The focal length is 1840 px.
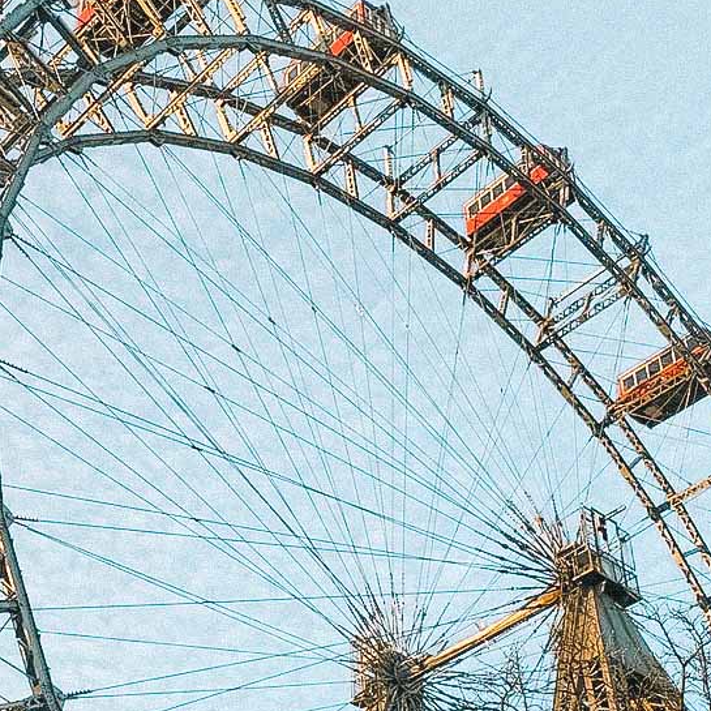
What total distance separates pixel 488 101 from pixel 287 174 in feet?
17.5

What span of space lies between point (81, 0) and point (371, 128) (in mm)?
6869

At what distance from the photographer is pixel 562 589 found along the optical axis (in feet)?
91.9

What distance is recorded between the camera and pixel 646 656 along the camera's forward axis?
2802 cm

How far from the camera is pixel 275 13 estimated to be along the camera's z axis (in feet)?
99.0

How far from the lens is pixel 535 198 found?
3479 centimetres

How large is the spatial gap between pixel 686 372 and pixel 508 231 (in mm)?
4891

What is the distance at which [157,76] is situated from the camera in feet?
91.5

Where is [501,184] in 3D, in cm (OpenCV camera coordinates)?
(275, -323, 3474)

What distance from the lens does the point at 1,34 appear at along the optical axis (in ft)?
83.2

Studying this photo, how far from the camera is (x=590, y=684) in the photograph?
23.9 metres

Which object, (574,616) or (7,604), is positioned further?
(574,616)

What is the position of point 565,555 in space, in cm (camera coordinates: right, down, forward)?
(318, 302, 2822)

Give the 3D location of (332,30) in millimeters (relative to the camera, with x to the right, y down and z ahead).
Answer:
(-399, -5565, 31307)

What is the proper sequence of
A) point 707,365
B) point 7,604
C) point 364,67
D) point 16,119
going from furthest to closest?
point 707,365 → point 364,67 → point 16,119 → point 7,604

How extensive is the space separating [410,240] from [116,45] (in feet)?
27.1

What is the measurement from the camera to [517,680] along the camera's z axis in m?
17.5

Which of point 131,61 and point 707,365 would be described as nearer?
point 131,61

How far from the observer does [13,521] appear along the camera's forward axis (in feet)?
71.2

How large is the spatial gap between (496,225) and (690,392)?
5.62 meters

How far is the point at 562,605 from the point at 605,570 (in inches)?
35.4

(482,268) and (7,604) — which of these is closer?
(7,604)

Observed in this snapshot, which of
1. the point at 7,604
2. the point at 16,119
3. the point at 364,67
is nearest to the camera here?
the point at 7,604
